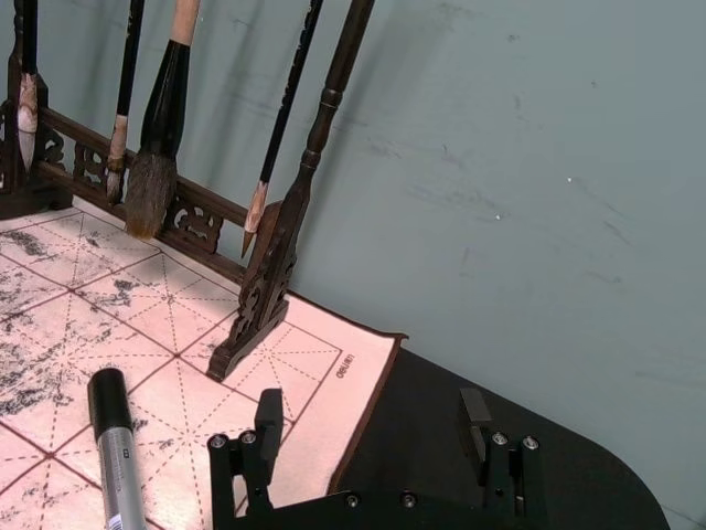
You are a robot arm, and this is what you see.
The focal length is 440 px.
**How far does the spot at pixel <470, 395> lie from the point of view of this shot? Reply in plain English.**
The camera is 15.6 centimeters from the spot at pixel <470, 395>.

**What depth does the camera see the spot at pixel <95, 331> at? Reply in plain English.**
The spot at pixel <95, 331> sits about 31.0 centimeters away.

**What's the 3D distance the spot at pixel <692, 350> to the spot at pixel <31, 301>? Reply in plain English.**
Looks like 53.1 centimeters.

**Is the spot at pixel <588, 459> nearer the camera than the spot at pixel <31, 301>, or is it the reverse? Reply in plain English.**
Looks like the spot at pixel <31, 301>.

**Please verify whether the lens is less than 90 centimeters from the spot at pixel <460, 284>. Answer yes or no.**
Yes

